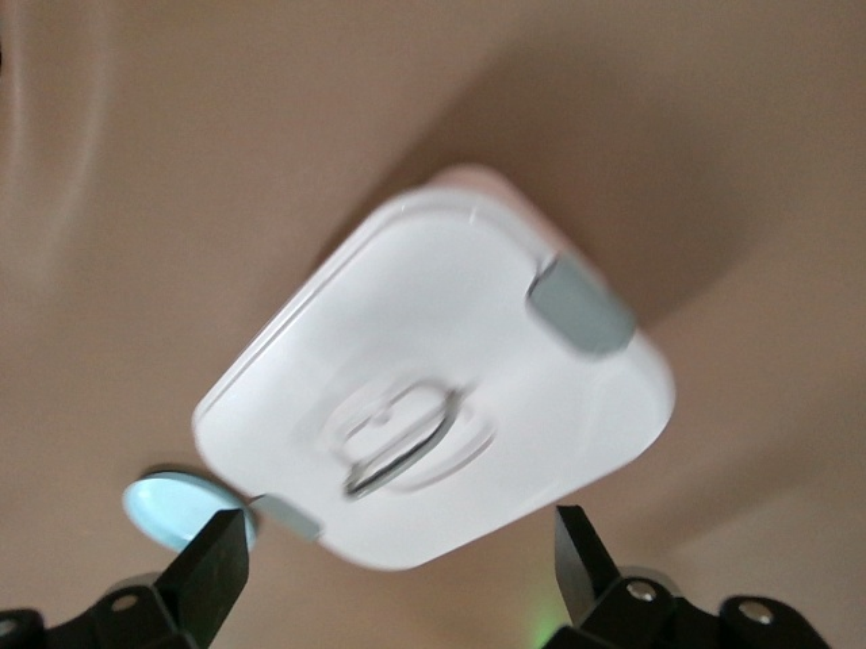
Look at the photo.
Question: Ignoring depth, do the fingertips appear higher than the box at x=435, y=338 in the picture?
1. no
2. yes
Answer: 1

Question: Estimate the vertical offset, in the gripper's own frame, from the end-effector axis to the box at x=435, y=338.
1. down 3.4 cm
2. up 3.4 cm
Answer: 2

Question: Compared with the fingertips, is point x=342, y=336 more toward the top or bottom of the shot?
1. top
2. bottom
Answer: 1

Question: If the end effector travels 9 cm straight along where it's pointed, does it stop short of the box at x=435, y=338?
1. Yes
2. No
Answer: 1

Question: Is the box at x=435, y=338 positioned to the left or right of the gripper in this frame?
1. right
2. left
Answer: 1

